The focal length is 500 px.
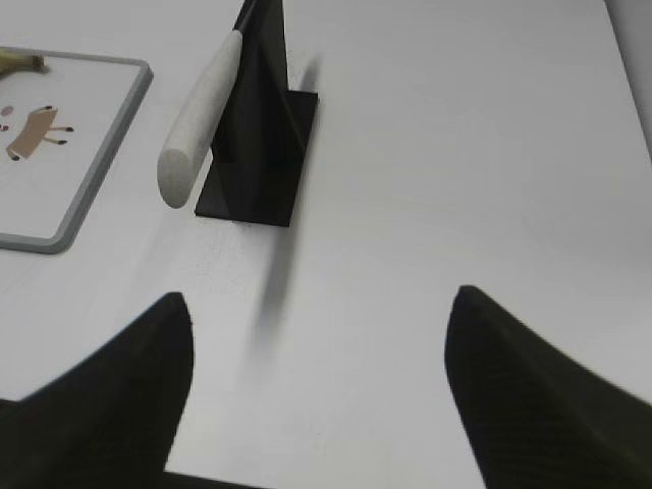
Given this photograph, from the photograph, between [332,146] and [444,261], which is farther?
[332,146]

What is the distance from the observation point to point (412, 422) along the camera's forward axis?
1.072ft

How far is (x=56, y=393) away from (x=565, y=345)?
354 mm

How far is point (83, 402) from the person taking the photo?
0.248 ft

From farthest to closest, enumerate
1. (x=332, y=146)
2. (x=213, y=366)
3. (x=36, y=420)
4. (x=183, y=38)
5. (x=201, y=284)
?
(x=183, y=38), (x=332, y=146), (x=201, y=284), (x=213, y=366), (x=36, y=420)

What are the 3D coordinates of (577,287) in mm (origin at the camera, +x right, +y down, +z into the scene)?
(188, 47, 381)

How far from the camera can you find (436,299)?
0.374 metres

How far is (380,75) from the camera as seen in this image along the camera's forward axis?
51.0 centimetres

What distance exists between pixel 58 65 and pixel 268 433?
414mm

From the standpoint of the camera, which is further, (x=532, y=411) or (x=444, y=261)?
(x=444, y=261)

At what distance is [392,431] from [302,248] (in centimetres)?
15.0

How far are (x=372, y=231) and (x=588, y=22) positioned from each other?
38.1 cm

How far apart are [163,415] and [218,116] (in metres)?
0.218

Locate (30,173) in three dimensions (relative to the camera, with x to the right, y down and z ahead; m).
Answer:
(-0.252, -0.044, 0.426)

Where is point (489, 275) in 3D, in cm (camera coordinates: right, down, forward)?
(12.4, 3.8, 38.6)

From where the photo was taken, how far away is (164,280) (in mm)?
379

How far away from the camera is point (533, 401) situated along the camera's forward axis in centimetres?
8.2

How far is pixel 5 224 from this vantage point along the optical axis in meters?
0.398

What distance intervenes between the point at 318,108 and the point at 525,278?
0.243 metres

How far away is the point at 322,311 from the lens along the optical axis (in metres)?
0.368

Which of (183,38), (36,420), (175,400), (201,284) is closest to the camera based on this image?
(36,420)

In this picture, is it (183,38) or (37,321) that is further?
(183,38)

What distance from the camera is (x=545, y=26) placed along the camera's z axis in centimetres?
55.9
